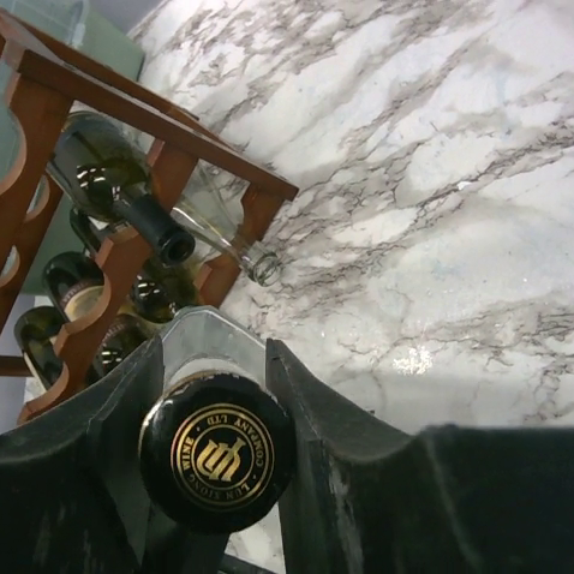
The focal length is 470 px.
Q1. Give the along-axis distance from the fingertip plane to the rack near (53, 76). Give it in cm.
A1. 20.2

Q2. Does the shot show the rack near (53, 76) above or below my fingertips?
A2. above

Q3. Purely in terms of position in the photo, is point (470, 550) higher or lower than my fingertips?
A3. lower

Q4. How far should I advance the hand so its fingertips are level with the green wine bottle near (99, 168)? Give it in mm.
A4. 242

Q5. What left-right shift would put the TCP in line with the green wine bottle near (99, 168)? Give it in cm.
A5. left: 10.1

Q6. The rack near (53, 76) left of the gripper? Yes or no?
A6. yes

